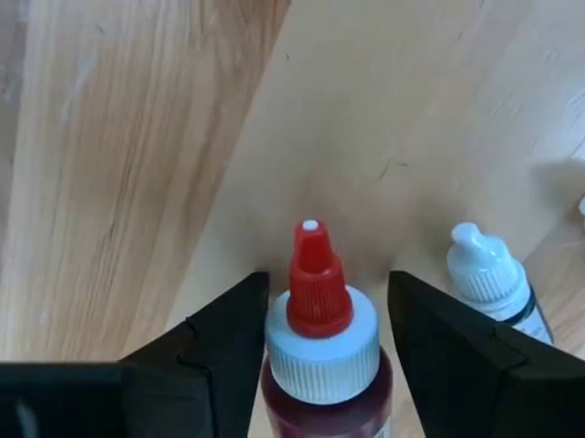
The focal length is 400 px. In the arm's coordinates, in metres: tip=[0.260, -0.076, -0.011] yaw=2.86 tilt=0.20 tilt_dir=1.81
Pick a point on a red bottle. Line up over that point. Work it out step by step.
Red bottle: pixel (321, 353)
Spot straight below the gripper: (330, 291)
Gap right in the image ≈ -0.006 m
Gap up in the image ≈ 0.002 m
Image right, in the arm's axes = (cos(yaw), sin(yaw)) = (cos(2.86), sin(2.86)) = (-0.961, 0.278)
Image up, in the arm's axes = (-sin(yaw), cos(yaw)) = (-0.278, -0.961)
Move = gap right · image right + gap up · image up = -0.006 · (-0.961, 0.278) + 0.002 · (-0.278, -0.961) = (0.005, -0.004) m
Goal = tip + move = (0.260, -0.076) + (0.005, -0.004) = (0.265, -0.080) m
Distance to move = √(0.005² + (-0.004)²) = 0.006 m
Lined up before moving (within 0.02 m)? 0.006 < 0.02, so yes
